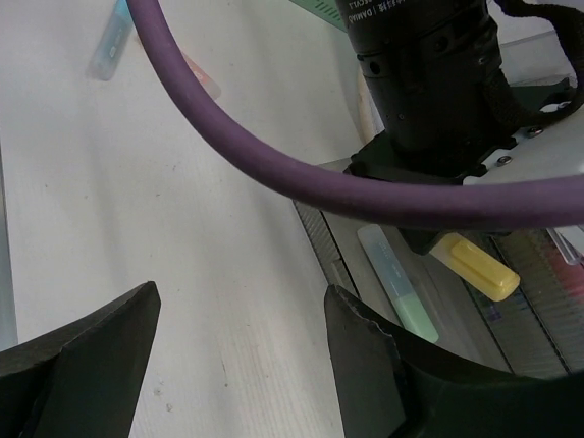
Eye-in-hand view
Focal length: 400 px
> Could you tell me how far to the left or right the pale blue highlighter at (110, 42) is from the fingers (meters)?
0.157 left
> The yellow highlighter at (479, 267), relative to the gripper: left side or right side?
right
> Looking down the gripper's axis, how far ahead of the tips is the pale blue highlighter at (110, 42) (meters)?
0.366
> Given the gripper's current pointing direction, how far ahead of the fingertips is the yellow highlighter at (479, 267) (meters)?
0.077
